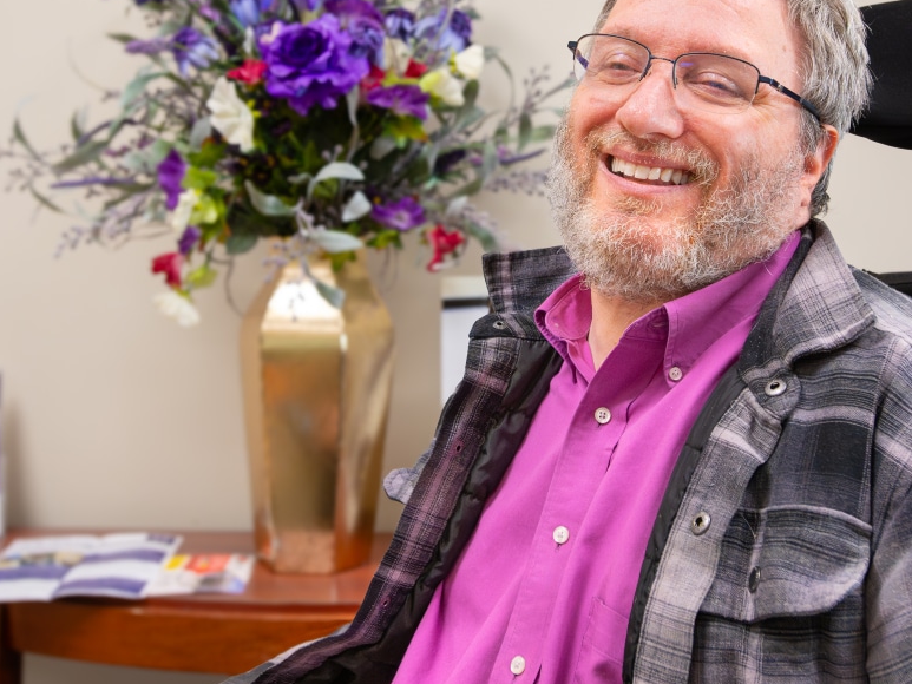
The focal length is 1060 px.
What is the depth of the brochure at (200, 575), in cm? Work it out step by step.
Endpoints: (156, 575), (252, 572)
True span ≈ 15.1 cm
Span in the image = sqrt((252 - 156)^2 + (575 - 572)^2) = 96 px
Depth = focal length * true span / span in the image = 1060 * 15.1 / 96 = 166.7 cm
